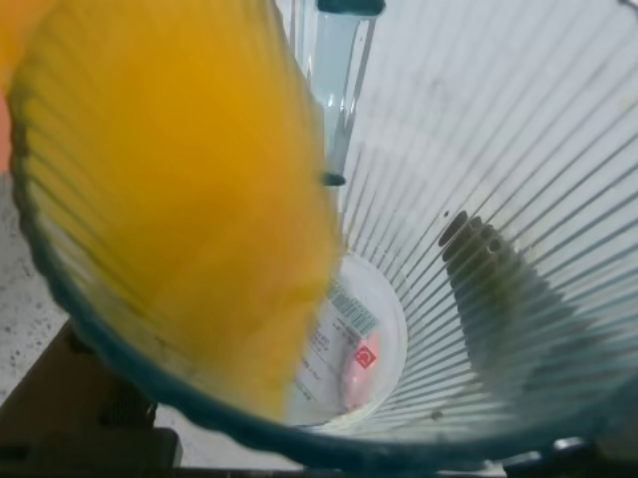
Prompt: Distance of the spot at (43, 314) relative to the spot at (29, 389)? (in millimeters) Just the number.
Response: 154

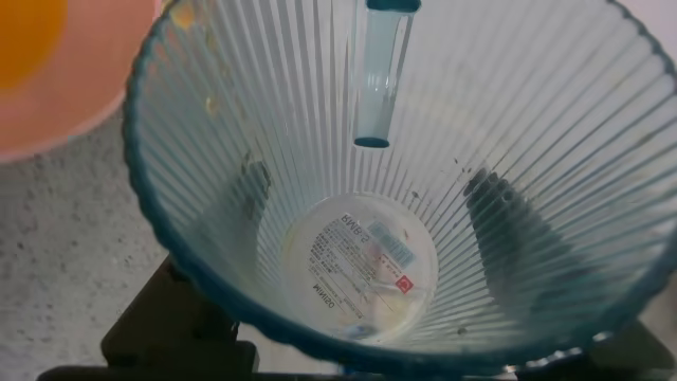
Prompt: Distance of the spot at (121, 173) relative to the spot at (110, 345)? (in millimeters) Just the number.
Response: 172

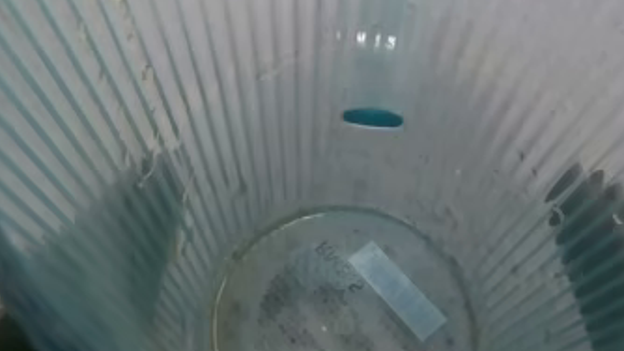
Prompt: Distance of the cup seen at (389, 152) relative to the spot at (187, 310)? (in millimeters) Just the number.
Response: 61

